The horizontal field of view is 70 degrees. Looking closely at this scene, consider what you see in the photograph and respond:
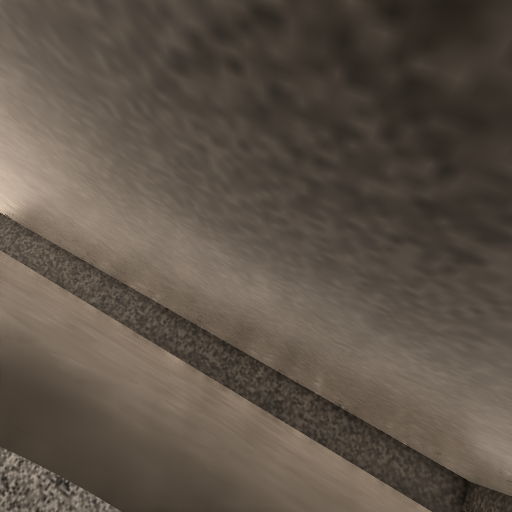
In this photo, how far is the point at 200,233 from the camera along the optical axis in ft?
0.807

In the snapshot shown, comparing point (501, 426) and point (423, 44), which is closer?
point (423, 44)

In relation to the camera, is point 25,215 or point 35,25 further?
point 25,215

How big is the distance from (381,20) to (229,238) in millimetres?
162

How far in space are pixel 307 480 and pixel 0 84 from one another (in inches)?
9.68

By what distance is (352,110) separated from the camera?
9.5cm

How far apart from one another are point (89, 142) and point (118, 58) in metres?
0.094

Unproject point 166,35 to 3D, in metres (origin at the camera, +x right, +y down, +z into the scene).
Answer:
(-0.026, -0.064, 0.106)

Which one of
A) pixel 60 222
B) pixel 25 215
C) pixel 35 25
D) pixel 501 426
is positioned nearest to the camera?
pixel 35 25

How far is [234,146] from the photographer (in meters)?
0.137

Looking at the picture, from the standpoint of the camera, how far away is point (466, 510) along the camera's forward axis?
64.8 centimetres

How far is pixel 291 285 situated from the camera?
0.241 m

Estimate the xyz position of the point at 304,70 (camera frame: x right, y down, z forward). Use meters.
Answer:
(0.012, -0.047, 0.092)

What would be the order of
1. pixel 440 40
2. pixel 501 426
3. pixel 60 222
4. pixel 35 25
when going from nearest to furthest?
pixel 440 40
pixel 35 25
pixel 501 426
pixel 60 222

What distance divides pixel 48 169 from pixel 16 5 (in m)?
0.200

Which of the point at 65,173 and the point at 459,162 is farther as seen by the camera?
the point at 65,173

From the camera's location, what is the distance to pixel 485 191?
95mm

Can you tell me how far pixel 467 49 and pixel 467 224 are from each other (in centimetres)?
5.5

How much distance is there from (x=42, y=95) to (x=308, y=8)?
0.165 m

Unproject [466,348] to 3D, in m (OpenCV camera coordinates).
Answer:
(0.106, 0.047, 0.184)

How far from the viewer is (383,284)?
0.560 feet

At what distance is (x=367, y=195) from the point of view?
12.1cm

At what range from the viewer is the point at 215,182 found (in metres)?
0.170
